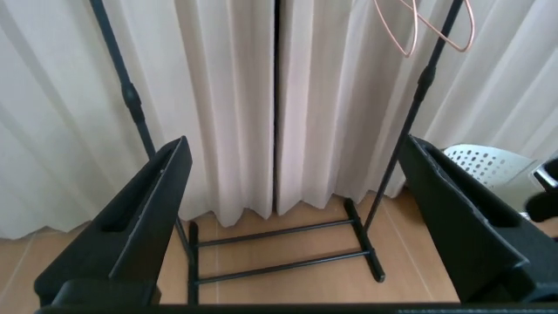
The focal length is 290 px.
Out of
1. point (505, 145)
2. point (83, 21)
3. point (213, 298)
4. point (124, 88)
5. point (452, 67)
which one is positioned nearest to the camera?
point (124, 88)

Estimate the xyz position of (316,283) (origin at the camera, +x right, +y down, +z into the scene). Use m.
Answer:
(0.166, 0.529, 1.181)

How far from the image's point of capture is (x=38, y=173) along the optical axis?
1045mm

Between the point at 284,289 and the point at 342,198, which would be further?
the point at 342,198

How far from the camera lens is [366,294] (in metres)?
1.151

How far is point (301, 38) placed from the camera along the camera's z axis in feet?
2.664

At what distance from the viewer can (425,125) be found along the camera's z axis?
112.9 centimetres

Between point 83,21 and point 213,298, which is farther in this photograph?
point 213,298

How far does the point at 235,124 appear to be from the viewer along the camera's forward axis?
1036mm

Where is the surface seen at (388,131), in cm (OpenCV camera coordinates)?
(48.2, -10.8, 122.3)

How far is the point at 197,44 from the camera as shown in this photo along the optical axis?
0.754 metres

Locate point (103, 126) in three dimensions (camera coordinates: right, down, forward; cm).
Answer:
(-55.8, -9.8, 92.2)

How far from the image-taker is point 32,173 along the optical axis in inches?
40.89

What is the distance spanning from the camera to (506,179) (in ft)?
4.254

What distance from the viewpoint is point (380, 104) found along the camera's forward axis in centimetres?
102.3

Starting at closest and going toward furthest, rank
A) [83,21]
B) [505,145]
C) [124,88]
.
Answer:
[124,88], [83,21], [505,145]

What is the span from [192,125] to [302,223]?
0.716m

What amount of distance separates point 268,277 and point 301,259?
0.161 metres

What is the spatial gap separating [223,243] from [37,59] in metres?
0.939

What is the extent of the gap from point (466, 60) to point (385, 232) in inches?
31.65

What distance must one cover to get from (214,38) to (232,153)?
452 mm

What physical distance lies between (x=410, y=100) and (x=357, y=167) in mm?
358

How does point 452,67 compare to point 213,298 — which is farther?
point 213,298
